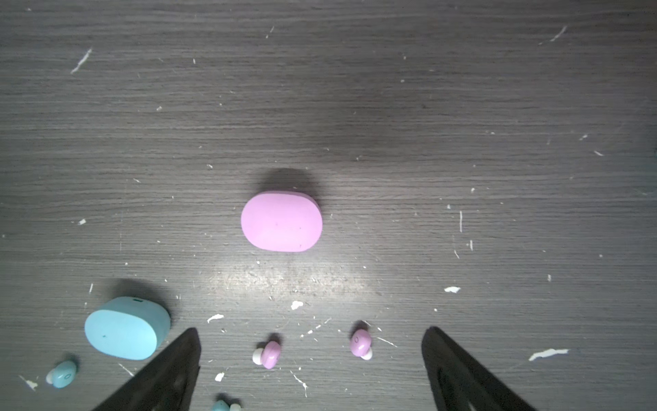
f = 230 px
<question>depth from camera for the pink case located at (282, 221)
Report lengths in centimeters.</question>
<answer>The photo places the pink case located at (282, 221) at a depth of 16.0 cm.</answer>
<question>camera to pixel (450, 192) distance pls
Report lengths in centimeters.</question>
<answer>The distance between the lens and pixel (450, 192) is 18.1 cm.</answer>
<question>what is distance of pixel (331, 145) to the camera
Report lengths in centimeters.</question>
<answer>Pixel (331, 145) has a depth from the camera of 17.6 cm.</answer>
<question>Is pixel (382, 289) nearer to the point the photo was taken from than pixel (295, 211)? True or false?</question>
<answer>false</answer>
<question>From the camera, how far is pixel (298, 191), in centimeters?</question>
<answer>By my estimate, pixel (298, 191) is 18.3 cm from the camera.</answer>
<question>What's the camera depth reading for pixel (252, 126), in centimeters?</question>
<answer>From the lens, pixel (252, 126) is about 17.4 cm away.</answer>
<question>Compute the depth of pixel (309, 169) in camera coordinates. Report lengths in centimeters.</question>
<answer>Seen from the camera, pixel (309, 169) lies at a depth of 17.9 cm.</answer>
